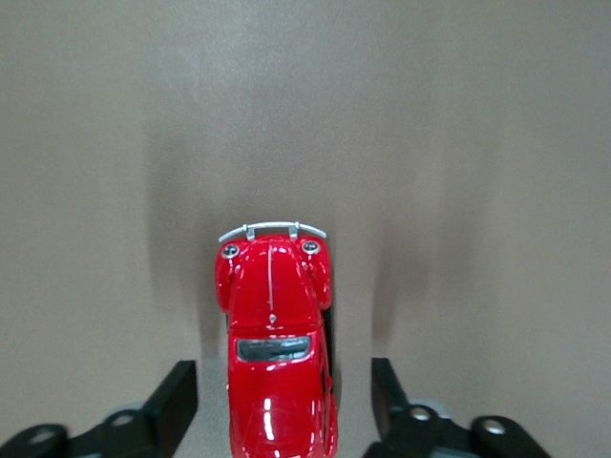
### Kindly provide the distance between the red beetle toy @ (275, 325) and point (406, 35). Use cm. Format: JSON
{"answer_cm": 12.5}

### Which one is more distant from the lens: the red beetle toy @ (275, 325) or point (104, 305)? Format: JSON
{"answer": "point (104, 305)"}

### Estimate how far from the lens point (406, 35) is. Use cm. Format: JSON
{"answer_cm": 14.8}

### What's the distance between point (18, 437) and point (104, 305)? Use cm. Format: JSON
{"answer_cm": 6.4}

### Length of the straight line joining point (308, 72) and point (534, 395)? Use cm. Format: JSON
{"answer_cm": 17.7}

